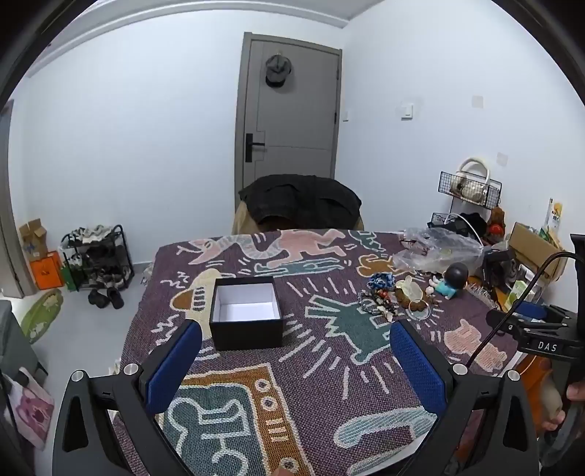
The distance from the camera to the point at (x=227, y=160) is 158.7 centimetres.
The camera's distance to the point at (x=357, y=339) comes out to 33.9 centimetres.
Going straight from the point at (x=426, y=396) to the point at (x=290, y=191) covers 82.4 centimetres.
The depth of the point at (x=290, y=191) is 83.1 centimetres.
The segment joining the point at (x=324, y=354) and the point at (x=288, y=169) has a length of 170.5 centimetres.
